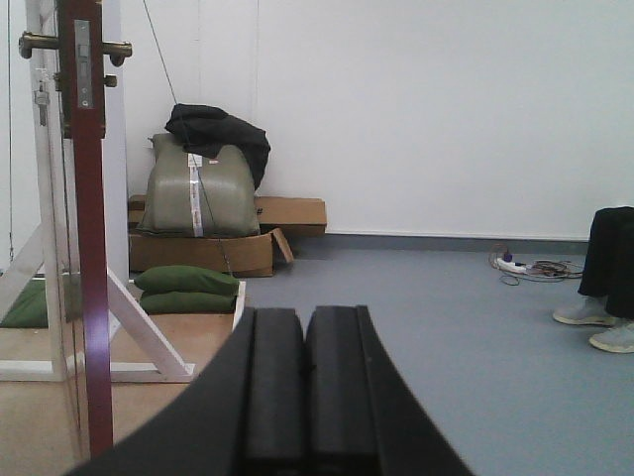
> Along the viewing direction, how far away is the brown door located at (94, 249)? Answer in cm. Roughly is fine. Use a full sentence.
The depth of the brown door located at (94, 249) is 84 centimeters.
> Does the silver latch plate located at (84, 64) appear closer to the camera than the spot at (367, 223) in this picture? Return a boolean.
true
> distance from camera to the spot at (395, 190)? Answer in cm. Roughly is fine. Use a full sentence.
From the viewpoint of this photo, the spot at (395, 190) is 323 centimeters away.
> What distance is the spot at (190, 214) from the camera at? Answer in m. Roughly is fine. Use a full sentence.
The camera is separated from the spot at (190, 214) by 2.55 meters.
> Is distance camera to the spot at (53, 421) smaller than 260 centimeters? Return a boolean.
true
